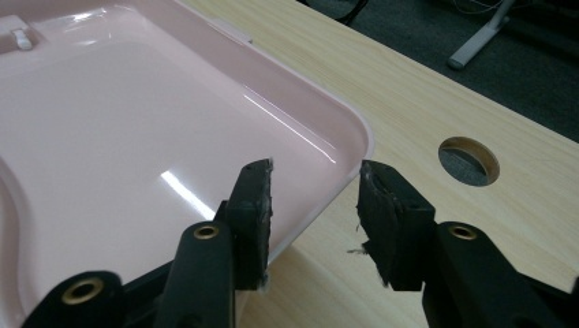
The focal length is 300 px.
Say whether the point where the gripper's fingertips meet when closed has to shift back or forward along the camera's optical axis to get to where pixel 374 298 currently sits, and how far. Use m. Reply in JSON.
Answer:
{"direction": "forward", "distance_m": 0.075}

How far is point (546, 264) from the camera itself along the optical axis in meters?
0.20

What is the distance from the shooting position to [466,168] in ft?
0.86

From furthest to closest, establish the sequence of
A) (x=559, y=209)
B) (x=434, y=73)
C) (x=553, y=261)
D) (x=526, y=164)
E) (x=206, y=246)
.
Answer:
1. (x=434, y=73)
2. (x=526, y=164)
3. (x=559, y=209)
4. (x=553, y=261)
5. (x=206, y=246)

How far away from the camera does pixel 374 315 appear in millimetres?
182

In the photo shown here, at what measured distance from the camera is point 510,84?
50.26 inches

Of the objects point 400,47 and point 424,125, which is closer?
point 424,125

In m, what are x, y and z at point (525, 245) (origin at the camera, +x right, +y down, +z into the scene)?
(0.169, 0.058, 0.210)

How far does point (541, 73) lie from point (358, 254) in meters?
1.63

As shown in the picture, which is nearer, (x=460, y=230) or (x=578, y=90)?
(x=460, y=230)

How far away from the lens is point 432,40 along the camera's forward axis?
1.42m

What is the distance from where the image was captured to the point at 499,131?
0.27m

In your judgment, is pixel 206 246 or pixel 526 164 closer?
pixel 206 246

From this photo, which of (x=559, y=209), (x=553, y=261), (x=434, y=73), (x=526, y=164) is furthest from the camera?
(x=434, y=73)

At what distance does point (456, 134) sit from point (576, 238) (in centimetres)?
11.1

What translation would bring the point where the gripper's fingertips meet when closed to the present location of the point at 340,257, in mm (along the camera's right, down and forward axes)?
(26, 55, 88)

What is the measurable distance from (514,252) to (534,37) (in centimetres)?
177.9

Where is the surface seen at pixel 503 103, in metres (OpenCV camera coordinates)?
(0.886, -0.254, 1.212)

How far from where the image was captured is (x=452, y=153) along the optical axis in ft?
0.88

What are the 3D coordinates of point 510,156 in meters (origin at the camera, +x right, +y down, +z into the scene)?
(0.190, -0.007, 0.252)

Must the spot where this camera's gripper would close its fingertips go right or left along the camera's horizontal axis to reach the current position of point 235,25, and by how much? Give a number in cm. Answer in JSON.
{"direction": "left", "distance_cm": 6.9}

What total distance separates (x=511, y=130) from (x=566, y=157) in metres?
0.05

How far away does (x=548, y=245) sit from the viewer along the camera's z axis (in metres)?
0.21

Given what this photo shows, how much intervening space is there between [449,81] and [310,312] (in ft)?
0.86

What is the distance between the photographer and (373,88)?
0.29 metres

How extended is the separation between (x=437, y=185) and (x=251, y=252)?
0.20 meters

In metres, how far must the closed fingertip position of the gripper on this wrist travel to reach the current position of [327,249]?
0.10
